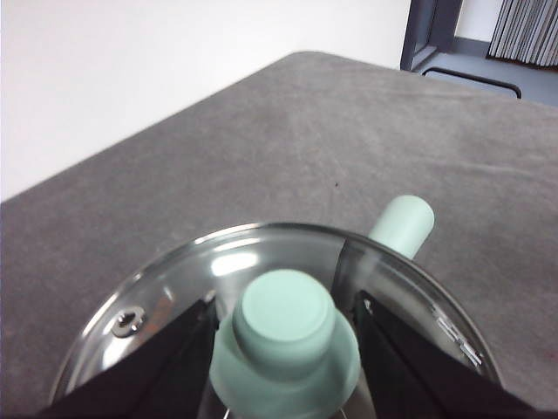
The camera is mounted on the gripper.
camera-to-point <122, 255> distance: 38.3 cm
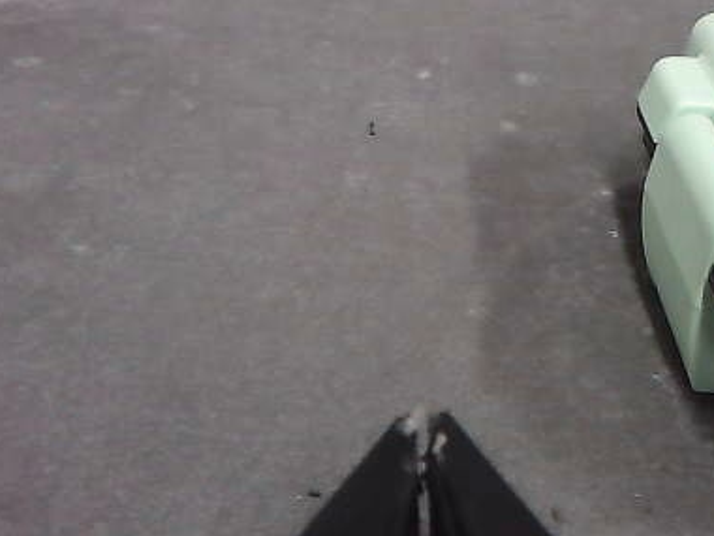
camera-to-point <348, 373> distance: 30.1 cm
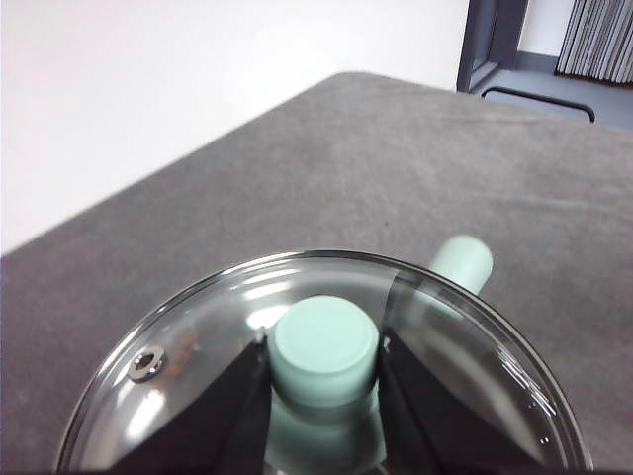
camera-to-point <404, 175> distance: 55.7 cm
